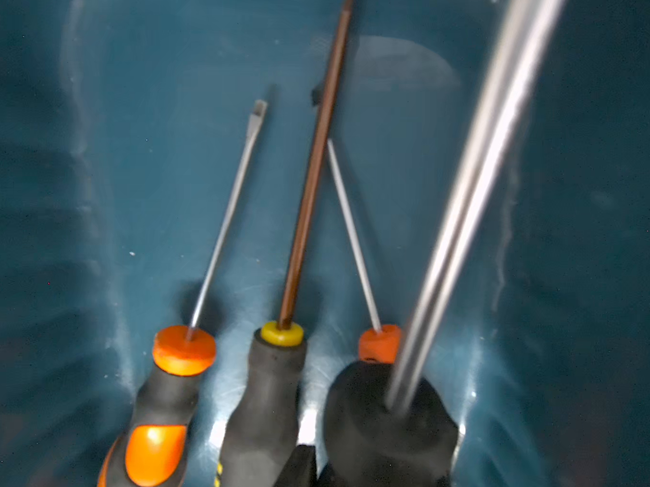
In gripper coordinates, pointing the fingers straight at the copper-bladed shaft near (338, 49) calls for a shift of 0.008 metres left and 0.101 metres up.
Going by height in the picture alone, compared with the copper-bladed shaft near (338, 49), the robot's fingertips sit lower.
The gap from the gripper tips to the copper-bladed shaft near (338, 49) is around 0.111 metres.
